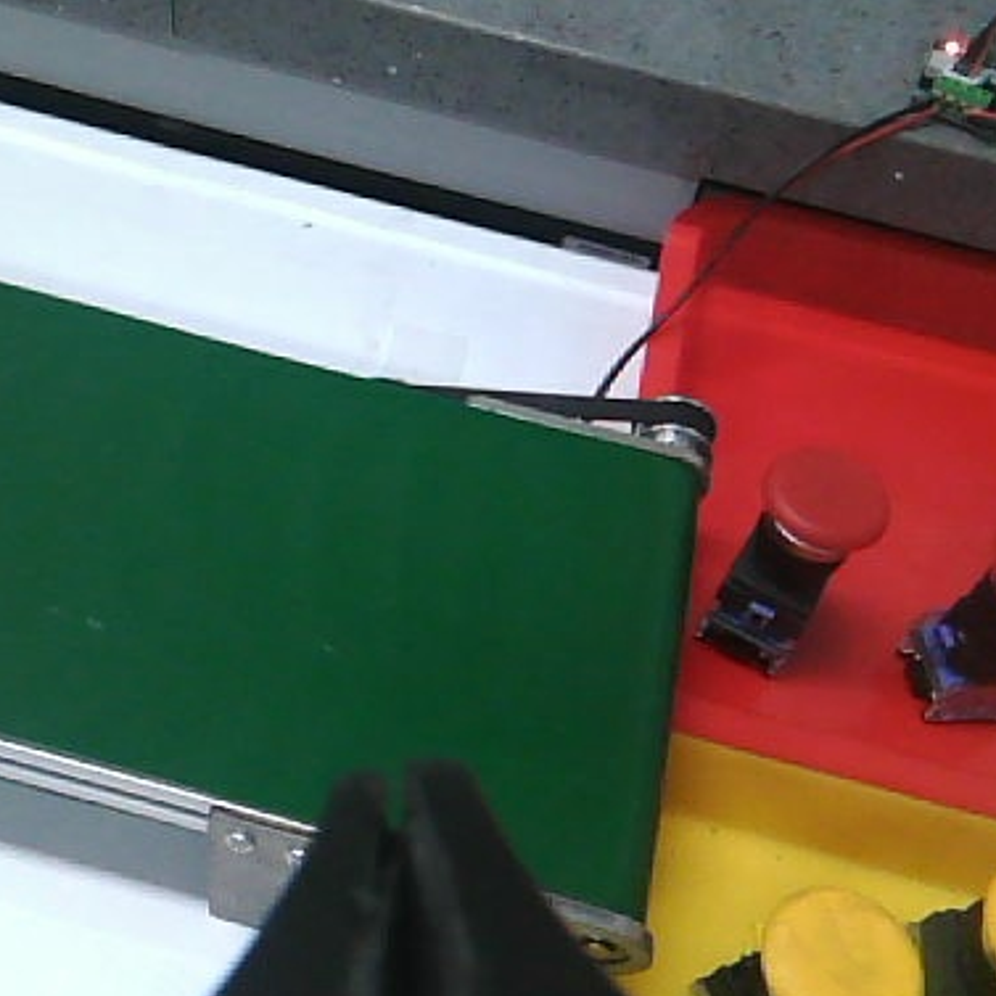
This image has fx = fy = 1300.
How far ahead of the fingertips, along the approach axis, is the large-looking yellow round button at (838, 962)? A rough figure will do.
Answer: Around 0.15 m.
How far ahead of the fingertips, along the approach axis, is the red button at (828, 500)? A rough figure will do.
Answer: Around 0.27 m.
how far should the hand go to the side and up or down to be in front of the large-looking yellow round button at (838, 962)
A rough figure will do.
Answer: Right by 0.10 m / down by 0.13 m.
What lateral offset do the fingertips have to make up to be aligned with the red button at (828, 500)? A rough figure will do.
Answer: Right by 0.13 m.
